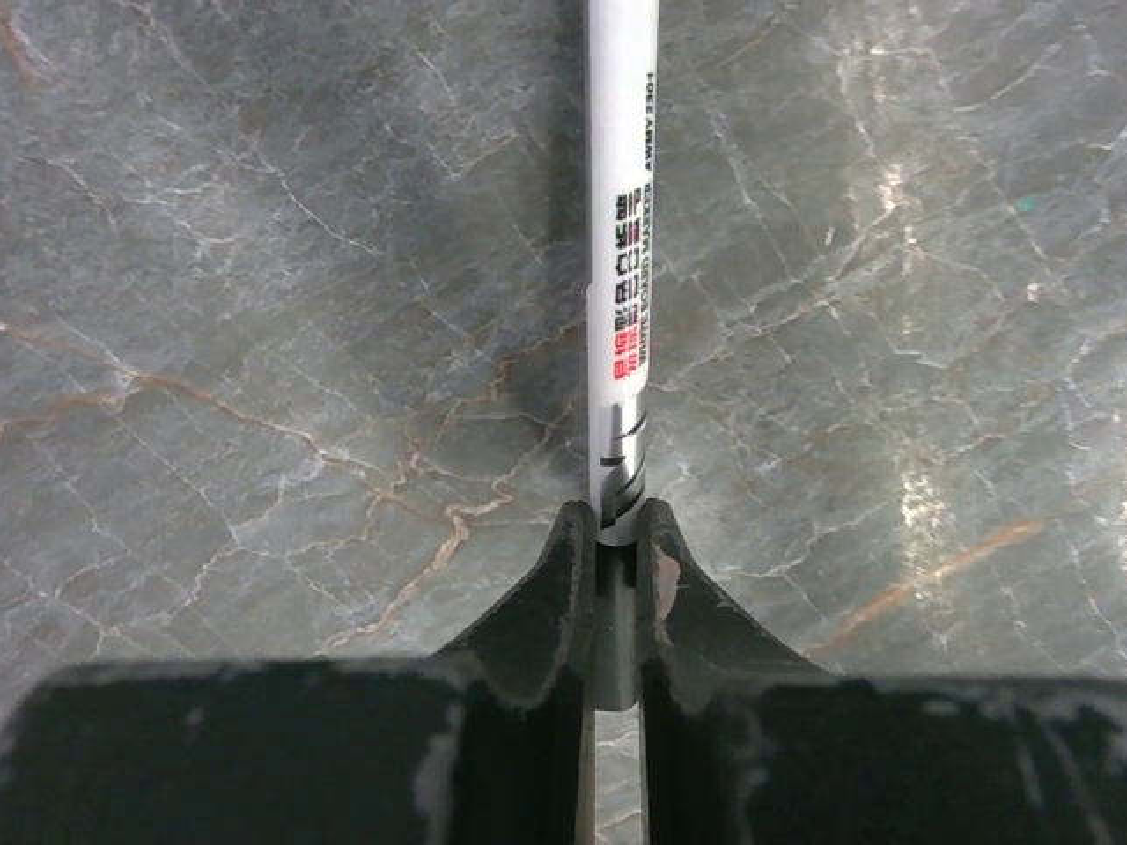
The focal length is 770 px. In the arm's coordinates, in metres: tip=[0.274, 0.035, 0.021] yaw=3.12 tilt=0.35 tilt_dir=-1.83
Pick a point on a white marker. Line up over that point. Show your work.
White marker: at (620, 308)
Going straight down, the gripper lands at: (615, 478)
Offset right in the picture ≈ 0.001 m
Offset up in the picture ≈ 0.044 m
Picture right, in the arm's axes = (cos(yaw), sin(yaw)) = (cos(3.12), sin(3.12)) = (-1.000, 0.022)
Picture up, in the arm's axes = (-sin(yaw), cos(yaw)) = (-0.022, -1.000)
Move = offset right · picture right + offset up · picture up = 0.001 · (-1.000, 0.022) + 0.044 · (-0.022, -1.000) = (-0.002, -0.044) m
Target = tip + move = (0.274, 0.035) + (-0.002, -0.044) = (0.272, -0.009) m
Length of the move = √((-0.002)² + (-0.044)²) = 0.044 m
Lined up before the move (within 0.02 m)? 0.044 ≥ 0.02, so no
